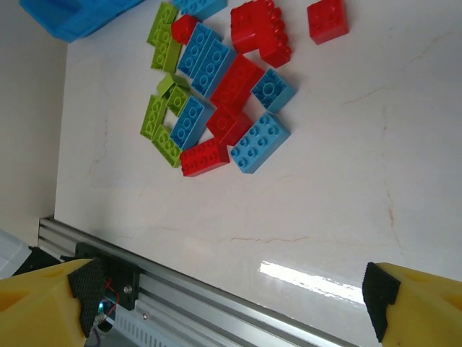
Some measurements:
Given the light-blue lego at (267, 134) and the red lego at (328, 21), the object closer to the gripper's fingertips is the light-blue lego.
Relative to the red lego at (328, 21), the blue brick at (273, 92) is, in the camera's directions, 46 millimeters to the left, 56 millimeters down and 31 millimeters forward.
